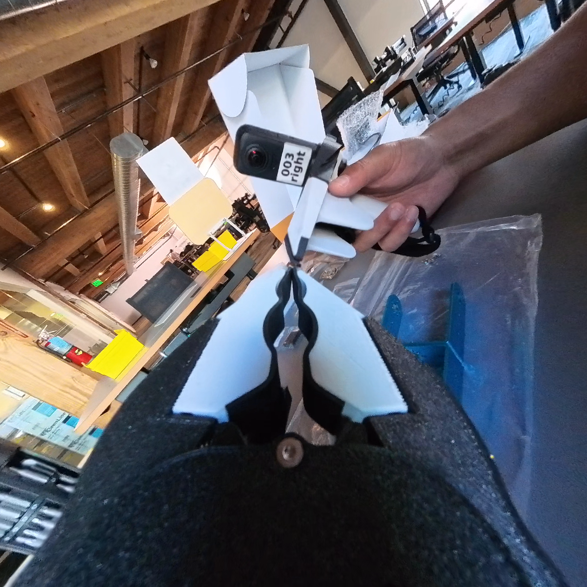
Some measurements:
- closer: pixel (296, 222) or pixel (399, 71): pixel (296, 222)
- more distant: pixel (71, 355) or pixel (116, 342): pixel (71, 355)
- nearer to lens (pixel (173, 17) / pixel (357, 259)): pixel (357, 259)
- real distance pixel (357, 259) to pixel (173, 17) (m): 4.1
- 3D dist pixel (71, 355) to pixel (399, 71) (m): 3.7
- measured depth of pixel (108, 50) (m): 3.2
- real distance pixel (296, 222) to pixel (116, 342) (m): 1.4
